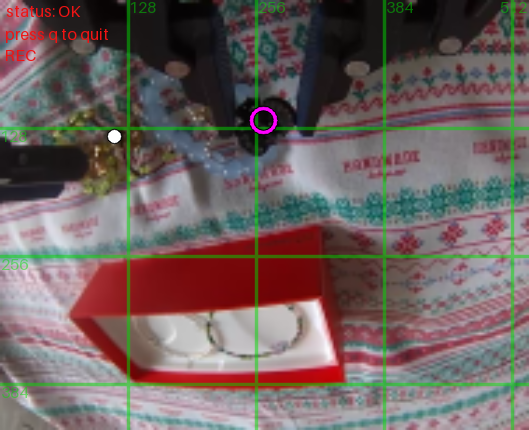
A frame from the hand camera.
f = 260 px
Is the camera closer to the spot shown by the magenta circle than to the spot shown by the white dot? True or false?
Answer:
True
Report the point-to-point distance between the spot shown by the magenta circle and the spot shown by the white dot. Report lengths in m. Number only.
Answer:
0.101
